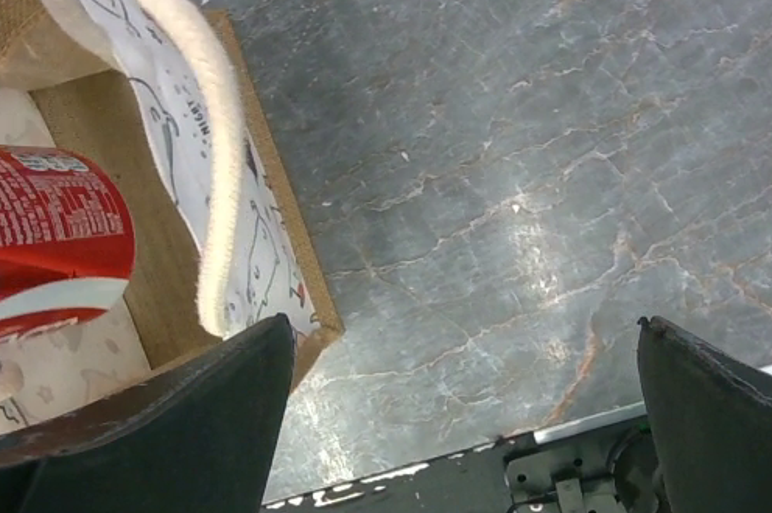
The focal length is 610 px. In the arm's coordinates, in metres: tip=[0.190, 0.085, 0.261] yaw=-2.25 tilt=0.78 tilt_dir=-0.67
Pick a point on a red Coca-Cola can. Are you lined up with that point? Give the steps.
Red Coca-Cola can: at (55, 241)
Where the gripper would land if it went straight down: (468, 254)
Error right in the image: about -0.134 m
Error up in the image: about 0.021 m
Image right, in the arm's axes = (cos(yaw), sin(yaw)) = (cos(-2.25), sin(-2.25)) = (-0.628, -0.778)
Image up, in the arm's axes = (-sin(yaw), cos(yaw)) = (0.778, -0.628)
Move = error right * image right + error up * image up = -0.134 * (-0.628, -0.778) + 0.021 * (0.778, -0.628) = (0.100, 0.091) m
New position = tip + move = (0.190, 0.085) + (0.100, 0.091) = (0.290, 0.176) m
Distance to move = sqrt(0.100^2 + 0.091^2) = 0.135 m
Lined up (within 0.02 m)? 0.135 >= 0.02, so no
